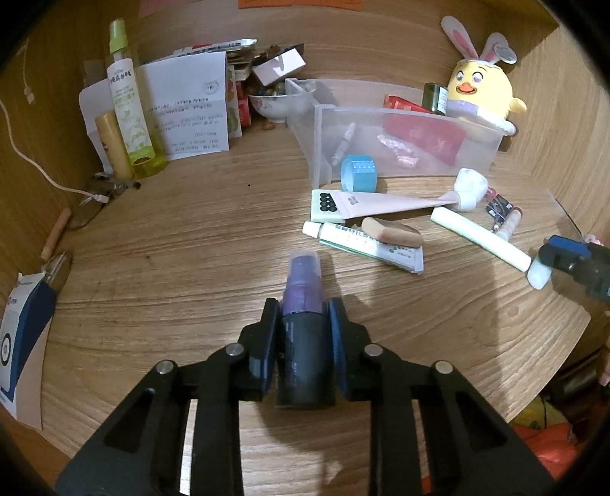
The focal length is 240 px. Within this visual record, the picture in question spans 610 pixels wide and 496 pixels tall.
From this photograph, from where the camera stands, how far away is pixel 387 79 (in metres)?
0.356

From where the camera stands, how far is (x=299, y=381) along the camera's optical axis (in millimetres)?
77

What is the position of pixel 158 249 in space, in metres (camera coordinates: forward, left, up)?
(0.164, 0.119, -0.001)

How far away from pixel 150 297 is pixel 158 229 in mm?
70

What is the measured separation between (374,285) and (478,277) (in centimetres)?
8.8

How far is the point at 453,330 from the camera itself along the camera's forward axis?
11.8 cm

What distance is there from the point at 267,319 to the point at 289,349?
0.016 m

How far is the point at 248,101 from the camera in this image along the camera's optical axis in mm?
292

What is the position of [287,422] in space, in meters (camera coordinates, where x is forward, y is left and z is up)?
(0.091, 0.009, -0.084)

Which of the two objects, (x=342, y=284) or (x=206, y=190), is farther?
(x=206, y=190)

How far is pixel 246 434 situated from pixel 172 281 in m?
0.111

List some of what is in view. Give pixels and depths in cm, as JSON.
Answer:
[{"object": "purple spray bottle", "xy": [302, 327], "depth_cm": 9.3}, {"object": "desk", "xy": [190, 237], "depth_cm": 17.2}]

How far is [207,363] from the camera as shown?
6.6 centimetres

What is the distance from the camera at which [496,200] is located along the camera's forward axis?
0.199 meters

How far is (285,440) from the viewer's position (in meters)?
0.084

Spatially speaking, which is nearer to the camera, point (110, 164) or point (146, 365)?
point (146, 365)

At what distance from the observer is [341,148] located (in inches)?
7.31
